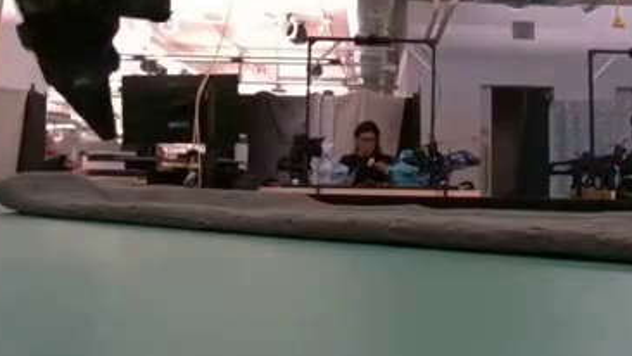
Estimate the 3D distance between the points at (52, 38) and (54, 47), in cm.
0.6
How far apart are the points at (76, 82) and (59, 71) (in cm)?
1.3
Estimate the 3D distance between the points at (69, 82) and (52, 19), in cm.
4.4
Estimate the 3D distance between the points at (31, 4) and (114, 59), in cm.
7.6
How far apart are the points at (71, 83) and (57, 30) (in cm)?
3.9
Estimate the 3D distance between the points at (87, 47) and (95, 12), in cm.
2.9
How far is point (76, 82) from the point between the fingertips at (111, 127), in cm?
4.5
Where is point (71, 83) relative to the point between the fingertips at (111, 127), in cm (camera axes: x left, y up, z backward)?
1.3, 3.1, 3.1
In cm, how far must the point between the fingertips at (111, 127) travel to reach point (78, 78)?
4.6
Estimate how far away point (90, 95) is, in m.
0.41
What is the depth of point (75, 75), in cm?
40.5
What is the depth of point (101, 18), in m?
0.40
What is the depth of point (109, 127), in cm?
44.8
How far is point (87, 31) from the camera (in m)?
0.41
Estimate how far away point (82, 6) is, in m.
0.40
